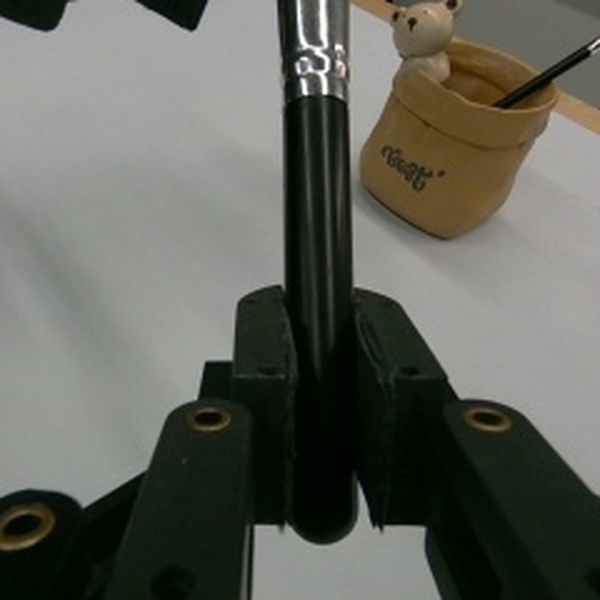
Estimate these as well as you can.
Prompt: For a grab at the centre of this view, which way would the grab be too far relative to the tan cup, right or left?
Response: left

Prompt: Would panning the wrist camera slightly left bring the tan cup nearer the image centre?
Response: no

